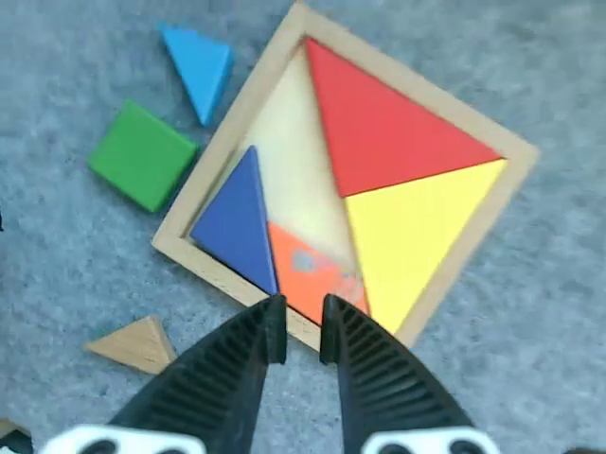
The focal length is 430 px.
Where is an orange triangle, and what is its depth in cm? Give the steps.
Pixel: (308, 274)
Edges: (293, 308), (325, 256)
Size in pixels = √((325 − 293)² + (308 − 256)²) = 61 px
True size ≈ 2.7 cm
Distance from the camera = focal length × true size ÷ size in pixels = 430 × 2.7 ÷ 61 = 19.0 cm
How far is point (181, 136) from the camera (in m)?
0.18
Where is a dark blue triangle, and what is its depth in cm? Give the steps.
Pixel: (230, 231)
Edges: (192, 231), (266, 219)
Size in pixels = √((266 − 192)² + (231 − 219)²) = 75 px
True size ≈ 3.3 cm
Distance from the camera = focal length × true size ÷ size in pixels = 430 × 3.3 ÷ 75 = 18.9 cm
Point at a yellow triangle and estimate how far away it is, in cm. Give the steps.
Pixel: (407, 224)
Edges: (366, 192), (449, 247)
Size in pixels = √((449 − 366)² + (247 − 192)²) = 100 px
True size ≈ 4.2 cm
Distance from the camera = focal length × true size ÷ size in pixels = 430 × 4.2 ÷ 100 = 18.1 cm
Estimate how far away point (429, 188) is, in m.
0.18
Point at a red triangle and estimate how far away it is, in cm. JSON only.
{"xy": [385, 141], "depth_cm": 17.9}
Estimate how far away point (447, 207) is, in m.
0.18
